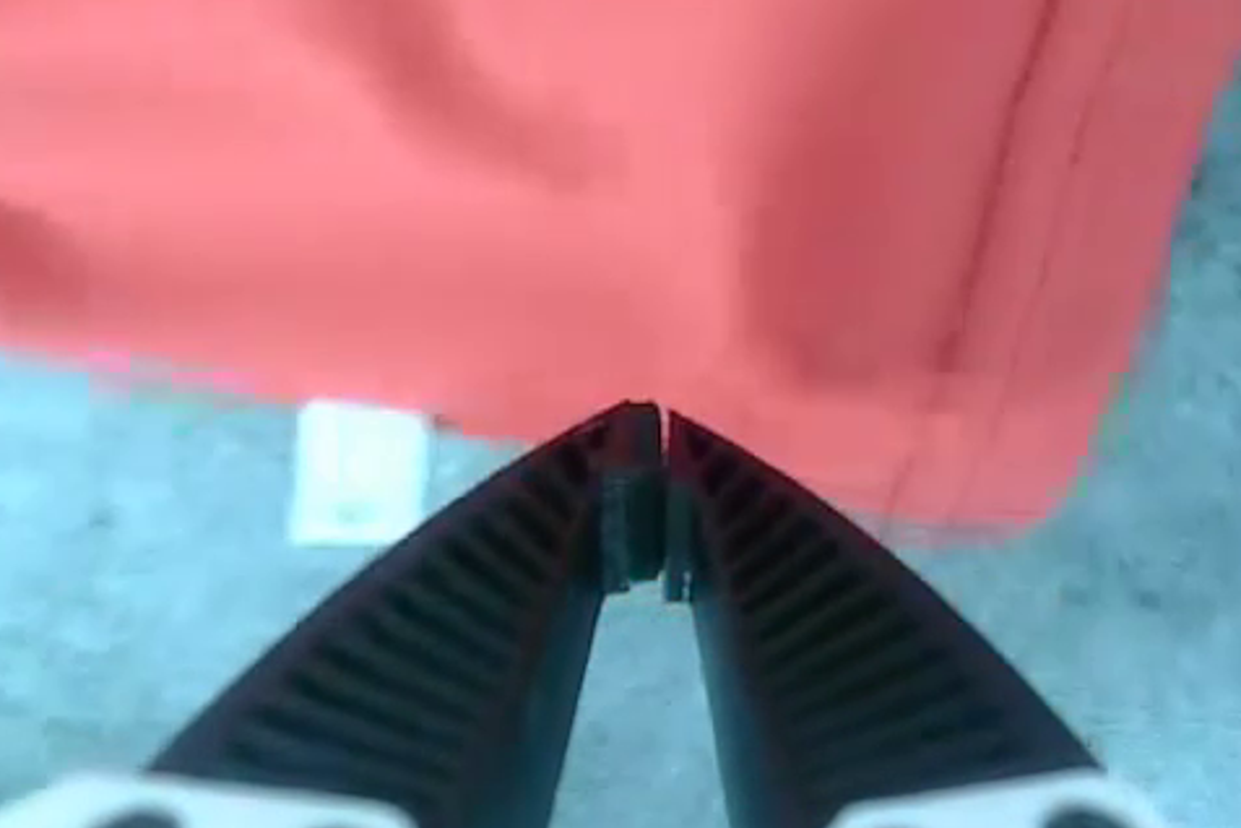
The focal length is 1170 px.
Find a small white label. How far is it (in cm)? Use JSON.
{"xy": [362, 456], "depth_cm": 16.6}
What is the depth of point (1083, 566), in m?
0.163
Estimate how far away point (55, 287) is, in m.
0.152
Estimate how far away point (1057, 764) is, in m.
0.083
